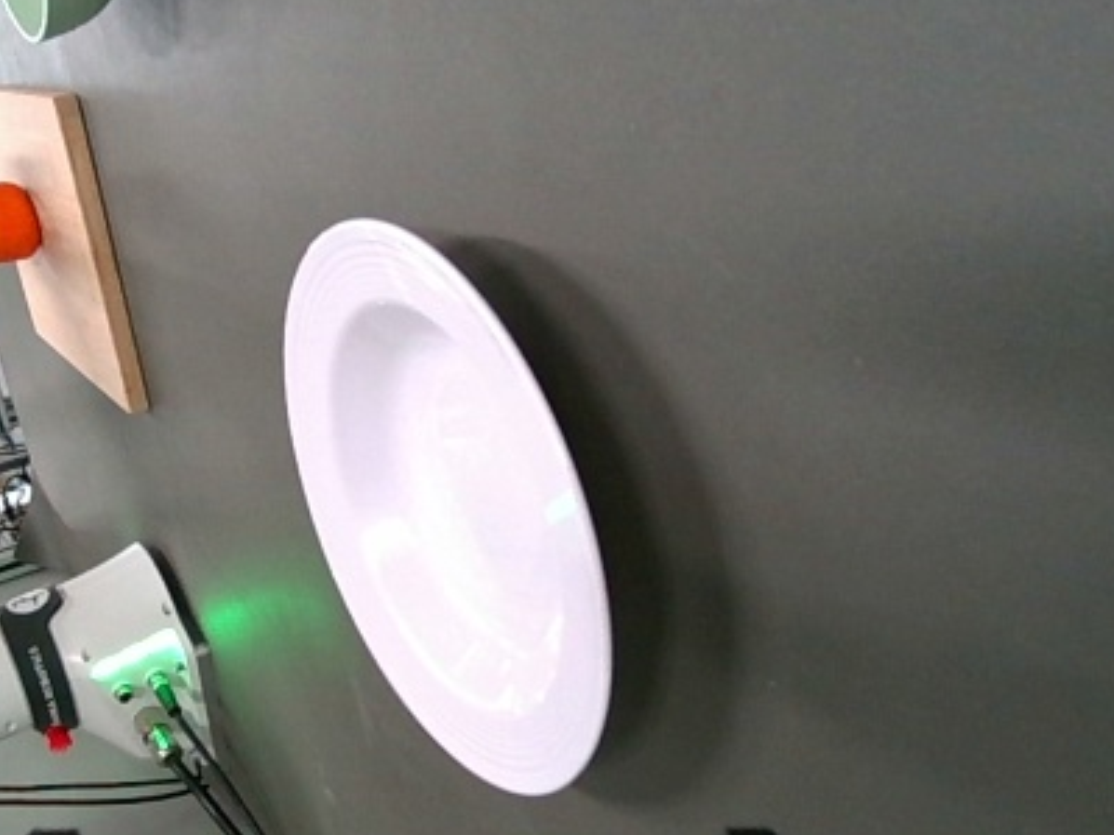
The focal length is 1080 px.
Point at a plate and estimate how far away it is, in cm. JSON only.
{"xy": [445, 543], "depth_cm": 43.9}
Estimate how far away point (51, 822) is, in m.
1.041
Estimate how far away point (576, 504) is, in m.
0.299
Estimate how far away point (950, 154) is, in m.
0.213
